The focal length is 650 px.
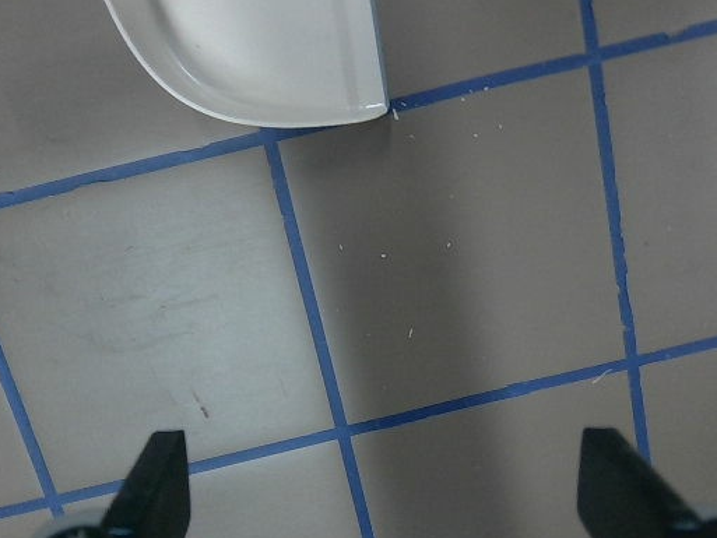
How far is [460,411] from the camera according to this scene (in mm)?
531

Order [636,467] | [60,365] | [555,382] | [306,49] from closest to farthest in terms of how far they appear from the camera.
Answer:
[636,467]
[306,49]
[60,365]
[555,382]

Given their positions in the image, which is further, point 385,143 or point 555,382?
point 555,382

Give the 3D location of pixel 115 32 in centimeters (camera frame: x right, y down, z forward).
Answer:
(-16.6, -16.1, 44.2)

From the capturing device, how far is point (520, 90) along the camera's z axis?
0.475 m

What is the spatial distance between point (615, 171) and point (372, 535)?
0.353m

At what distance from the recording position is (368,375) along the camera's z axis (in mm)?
516

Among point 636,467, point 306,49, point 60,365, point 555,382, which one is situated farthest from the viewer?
point 555,382

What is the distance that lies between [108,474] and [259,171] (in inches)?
10.70

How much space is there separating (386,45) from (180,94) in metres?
0.150

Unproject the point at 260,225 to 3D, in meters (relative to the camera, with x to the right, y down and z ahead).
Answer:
(-0.072, -0.032, 0.481)

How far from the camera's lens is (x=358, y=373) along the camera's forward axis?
20.28 inches

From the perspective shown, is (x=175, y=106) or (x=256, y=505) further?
(x=256, y=505)

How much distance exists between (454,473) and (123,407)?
27.3 cm

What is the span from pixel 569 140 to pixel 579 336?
0.505 ft

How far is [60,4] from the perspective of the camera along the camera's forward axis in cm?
43.5

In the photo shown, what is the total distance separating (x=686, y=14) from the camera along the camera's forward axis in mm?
474

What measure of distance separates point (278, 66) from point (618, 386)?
14.44 inches

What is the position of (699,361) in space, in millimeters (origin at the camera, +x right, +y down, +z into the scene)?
(277, 75, 540)

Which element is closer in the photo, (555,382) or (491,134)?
(491,134)

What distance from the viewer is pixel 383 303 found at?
50.3 centimetres

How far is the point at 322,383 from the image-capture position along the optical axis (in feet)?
1.687

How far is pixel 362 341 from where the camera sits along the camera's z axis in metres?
0.509
